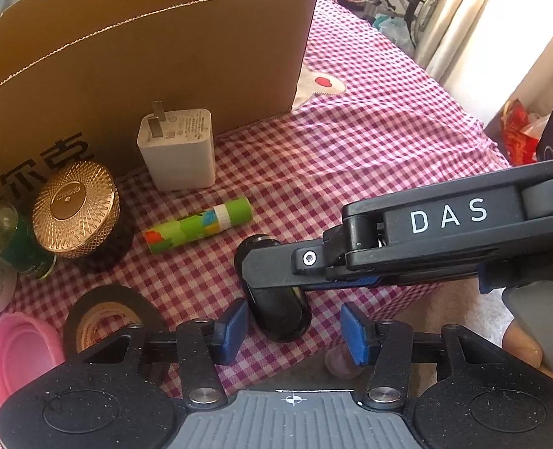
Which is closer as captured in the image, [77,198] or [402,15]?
[77,198]

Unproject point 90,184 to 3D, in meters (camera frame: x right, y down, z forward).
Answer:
(-0.099, -0.022, 0.139)

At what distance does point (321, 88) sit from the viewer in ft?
0.815

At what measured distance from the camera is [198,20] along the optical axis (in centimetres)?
12.4

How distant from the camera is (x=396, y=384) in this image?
0.202 ft

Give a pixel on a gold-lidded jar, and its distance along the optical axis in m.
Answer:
(77, 208), 0.132 m

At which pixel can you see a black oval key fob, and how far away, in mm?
(280, 313), 145 mm

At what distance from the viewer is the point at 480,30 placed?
68.7 cm

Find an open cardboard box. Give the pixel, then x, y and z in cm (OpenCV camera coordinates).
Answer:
[152, 62], at (-6.5, -8.4, 13.2)

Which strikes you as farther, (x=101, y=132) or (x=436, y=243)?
(x=101, y=132)

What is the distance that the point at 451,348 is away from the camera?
0.245 feet

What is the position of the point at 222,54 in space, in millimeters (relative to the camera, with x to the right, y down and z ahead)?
(-32, -96, 151)

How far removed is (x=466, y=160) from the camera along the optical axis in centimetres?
23.3

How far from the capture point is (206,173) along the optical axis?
0.180 m

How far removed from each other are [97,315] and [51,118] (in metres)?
0.108

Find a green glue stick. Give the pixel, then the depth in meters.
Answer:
(199, 224), 0.166 meters

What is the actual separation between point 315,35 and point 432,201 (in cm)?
31.3

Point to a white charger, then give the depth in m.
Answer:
[179, 150], 0.156 m

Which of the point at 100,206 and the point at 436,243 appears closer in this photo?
the point at 436,243

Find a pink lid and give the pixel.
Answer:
(19,350)

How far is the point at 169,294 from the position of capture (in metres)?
0.160

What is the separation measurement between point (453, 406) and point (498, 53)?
3.620 ft

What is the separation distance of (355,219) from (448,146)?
22.0cm
